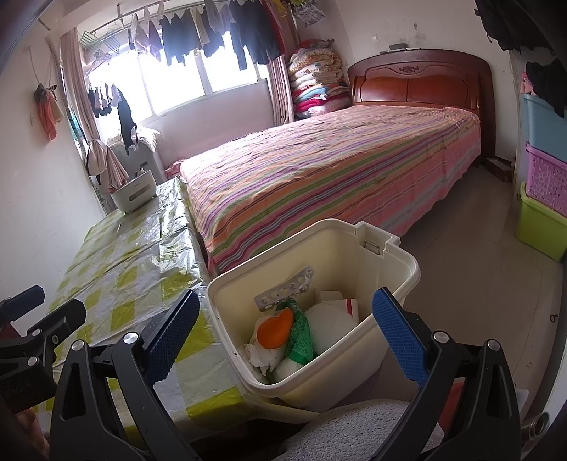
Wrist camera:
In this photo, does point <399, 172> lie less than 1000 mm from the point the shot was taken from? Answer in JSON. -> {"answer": true}
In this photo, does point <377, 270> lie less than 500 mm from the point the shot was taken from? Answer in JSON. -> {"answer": true}
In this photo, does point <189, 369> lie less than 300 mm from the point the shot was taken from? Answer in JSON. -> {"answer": true}
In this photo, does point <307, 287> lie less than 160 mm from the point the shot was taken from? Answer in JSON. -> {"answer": false}
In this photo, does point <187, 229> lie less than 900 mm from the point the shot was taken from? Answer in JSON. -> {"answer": true}
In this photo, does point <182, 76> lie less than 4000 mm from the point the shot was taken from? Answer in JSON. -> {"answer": true}
